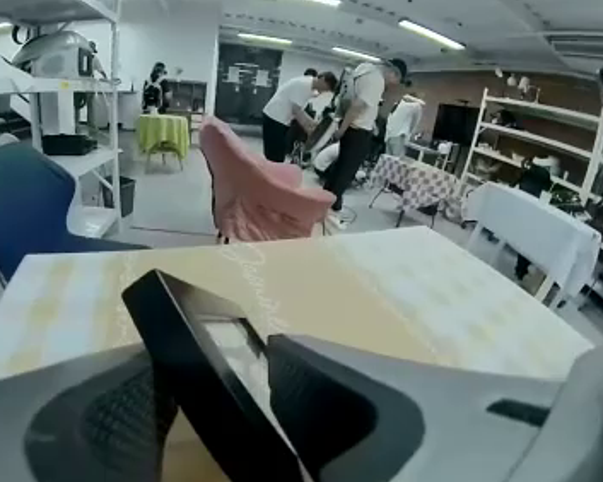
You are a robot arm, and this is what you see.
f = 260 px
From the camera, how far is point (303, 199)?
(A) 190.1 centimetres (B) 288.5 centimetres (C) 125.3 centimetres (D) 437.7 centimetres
C
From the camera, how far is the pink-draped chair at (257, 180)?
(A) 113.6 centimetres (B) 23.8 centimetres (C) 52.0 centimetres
A
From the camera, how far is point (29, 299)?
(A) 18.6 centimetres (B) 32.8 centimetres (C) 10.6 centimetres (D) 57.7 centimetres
A
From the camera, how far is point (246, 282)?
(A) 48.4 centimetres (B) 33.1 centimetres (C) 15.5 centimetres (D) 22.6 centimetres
B
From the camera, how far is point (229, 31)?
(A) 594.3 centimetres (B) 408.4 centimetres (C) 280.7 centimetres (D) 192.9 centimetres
B
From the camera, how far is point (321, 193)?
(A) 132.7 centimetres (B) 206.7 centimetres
A
